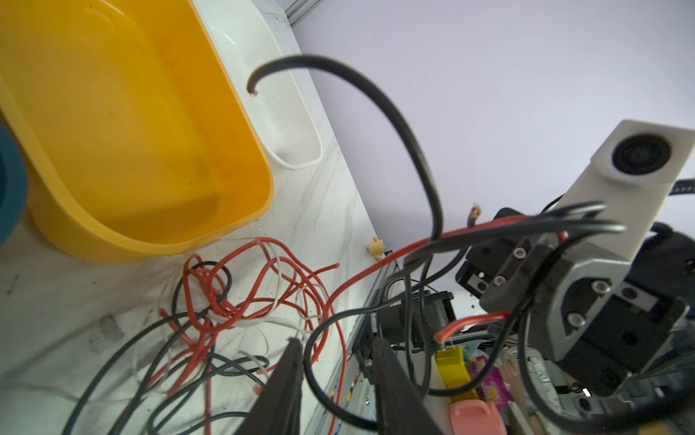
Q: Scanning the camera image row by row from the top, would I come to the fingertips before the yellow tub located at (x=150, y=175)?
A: no
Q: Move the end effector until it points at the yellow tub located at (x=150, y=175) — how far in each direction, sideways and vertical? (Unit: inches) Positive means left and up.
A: 6.4, 0.8
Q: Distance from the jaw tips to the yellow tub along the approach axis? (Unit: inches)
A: 5.6
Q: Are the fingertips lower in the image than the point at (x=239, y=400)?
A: no
